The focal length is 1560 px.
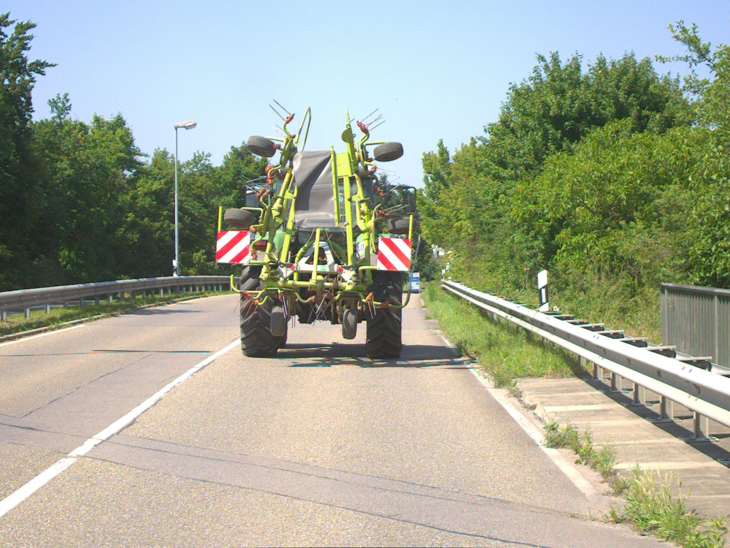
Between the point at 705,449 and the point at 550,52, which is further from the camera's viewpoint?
the point at 550,52

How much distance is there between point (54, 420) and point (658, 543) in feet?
23.3

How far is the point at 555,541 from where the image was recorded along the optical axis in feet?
27.3

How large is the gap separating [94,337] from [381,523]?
741 inches

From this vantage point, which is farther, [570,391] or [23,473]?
[570,391]

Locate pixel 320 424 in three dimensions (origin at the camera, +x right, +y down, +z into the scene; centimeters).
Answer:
(-39, 133, 1389)

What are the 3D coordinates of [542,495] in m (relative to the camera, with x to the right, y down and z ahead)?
(1.13, 1.40, 10.00)

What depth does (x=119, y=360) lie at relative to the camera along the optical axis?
21113 mm

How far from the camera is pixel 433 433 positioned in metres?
13.3

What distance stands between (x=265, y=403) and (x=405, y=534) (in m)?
7.41

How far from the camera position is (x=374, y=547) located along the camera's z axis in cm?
809

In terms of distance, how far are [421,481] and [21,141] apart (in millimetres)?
35531

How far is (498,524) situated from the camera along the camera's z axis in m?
8.80

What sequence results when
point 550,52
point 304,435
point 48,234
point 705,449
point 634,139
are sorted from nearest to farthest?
point 705,449
point 304,435
point 634,139
point 550,52
point 48,234

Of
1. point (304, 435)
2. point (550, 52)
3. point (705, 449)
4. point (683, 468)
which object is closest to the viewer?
point (683, 468)

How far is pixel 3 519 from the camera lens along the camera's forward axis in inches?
345

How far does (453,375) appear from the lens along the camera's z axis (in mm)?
19413

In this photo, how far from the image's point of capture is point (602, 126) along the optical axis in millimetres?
39817

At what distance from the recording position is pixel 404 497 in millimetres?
9788

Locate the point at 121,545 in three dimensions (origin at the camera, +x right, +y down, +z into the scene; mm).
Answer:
(-1257, 1391, 8064)

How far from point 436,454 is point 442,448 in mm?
324

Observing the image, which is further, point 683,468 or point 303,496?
point 683,468

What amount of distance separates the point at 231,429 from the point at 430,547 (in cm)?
549
